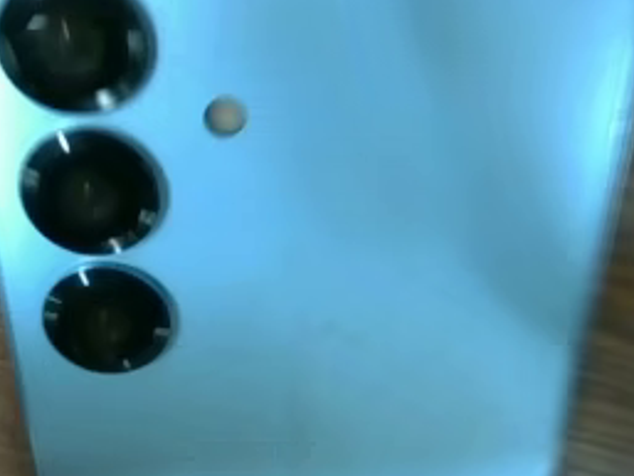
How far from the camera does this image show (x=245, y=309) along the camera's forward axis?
0.096 m

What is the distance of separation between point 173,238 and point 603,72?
0.050 meters

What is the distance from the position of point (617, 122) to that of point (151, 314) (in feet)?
0.189

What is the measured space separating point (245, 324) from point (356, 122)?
0.028 metres

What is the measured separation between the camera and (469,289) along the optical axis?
0.096 metres

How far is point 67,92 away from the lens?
0.083 metres

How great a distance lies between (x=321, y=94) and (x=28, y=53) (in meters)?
0.030

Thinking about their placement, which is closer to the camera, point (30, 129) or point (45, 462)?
point (30, 129)

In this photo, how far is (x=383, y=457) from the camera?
0.356 feet

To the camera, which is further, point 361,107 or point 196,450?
point 196,450

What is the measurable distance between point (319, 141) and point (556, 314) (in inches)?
1.49

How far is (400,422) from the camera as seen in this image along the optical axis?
106 mm

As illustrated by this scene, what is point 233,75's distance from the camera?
0.271 feet

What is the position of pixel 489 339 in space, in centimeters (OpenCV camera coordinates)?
(2.2, 1.3, 10.0)

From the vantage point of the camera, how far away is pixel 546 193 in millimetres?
91

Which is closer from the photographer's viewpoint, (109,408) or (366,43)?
(366,43)

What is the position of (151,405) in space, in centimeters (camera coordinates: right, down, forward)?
(-2.1, 2.1, 10.2)

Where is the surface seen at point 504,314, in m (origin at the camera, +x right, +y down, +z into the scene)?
(0.023, 0.009, 0.099)

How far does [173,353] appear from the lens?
3.87 inches

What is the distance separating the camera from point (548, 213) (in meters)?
0.092

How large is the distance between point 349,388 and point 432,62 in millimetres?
43
